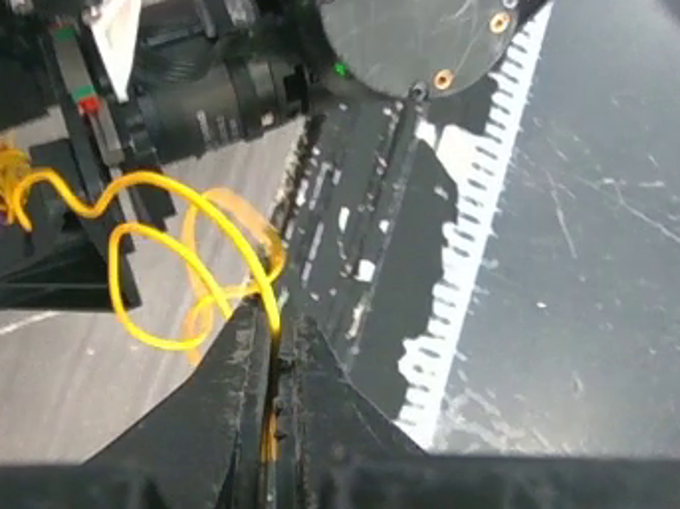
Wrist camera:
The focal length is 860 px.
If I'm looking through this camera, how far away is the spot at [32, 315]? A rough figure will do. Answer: Approx. 0.44 m.
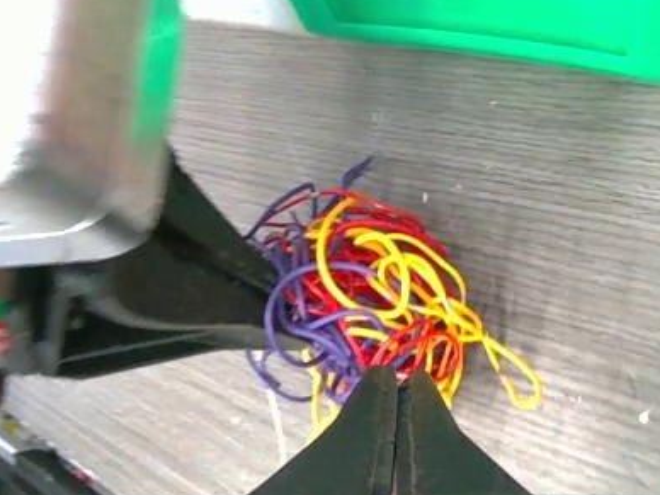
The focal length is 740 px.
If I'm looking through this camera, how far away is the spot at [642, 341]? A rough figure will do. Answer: Approx. 0.19 m.
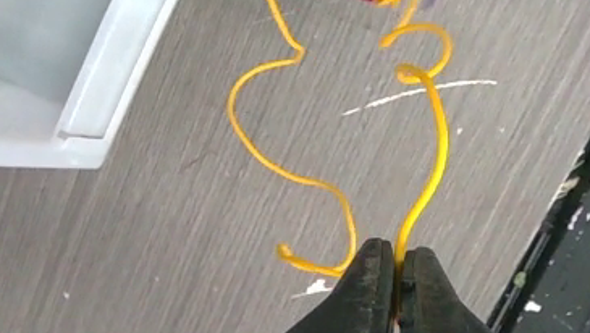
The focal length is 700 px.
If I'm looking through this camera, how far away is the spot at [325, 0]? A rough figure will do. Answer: Approx. 0.34 m.
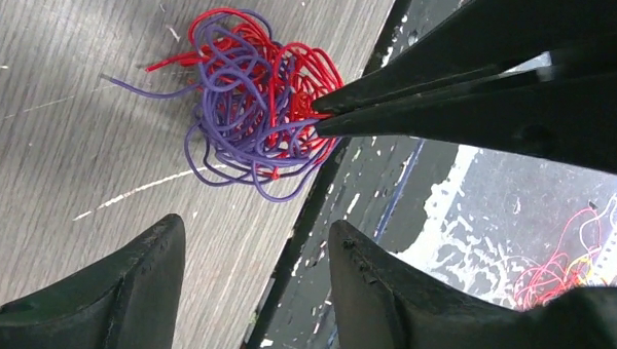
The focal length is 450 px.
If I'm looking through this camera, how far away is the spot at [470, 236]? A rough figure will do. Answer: Approx. 0.40 m.
